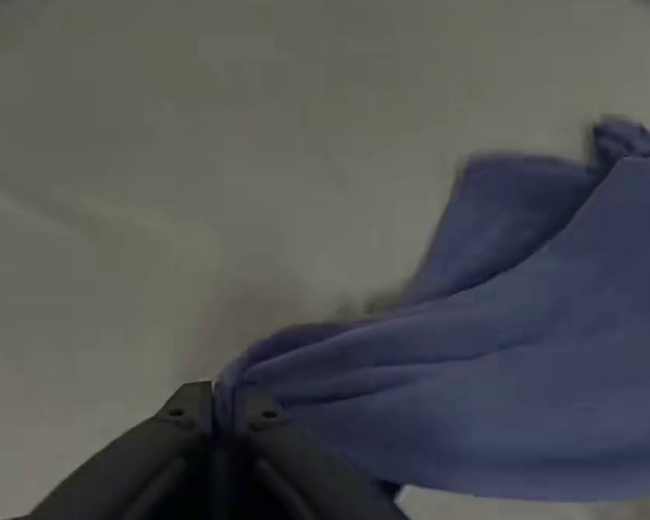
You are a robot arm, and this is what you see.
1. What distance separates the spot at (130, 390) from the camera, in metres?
The range from the camera to the spot at (130, 390) is 0.227 m.
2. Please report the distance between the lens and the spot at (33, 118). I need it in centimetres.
The range from the camera to the spot at (33, 118) is 37.9 cm.
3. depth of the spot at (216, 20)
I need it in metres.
The spot at (216, 20) lies at roughly 0.544 m from the camera.
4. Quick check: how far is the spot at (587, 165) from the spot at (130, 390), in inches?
The vector from the spot at (587, 165) to the spot at (130, 390) has a length of 16.0 in.
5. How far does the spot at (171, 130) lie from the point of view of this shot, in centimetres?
In camera coordinates, the spot at (171, 130) has a depth of 37.1 cm.
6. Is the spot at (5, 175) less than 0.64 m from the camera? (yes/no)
yes
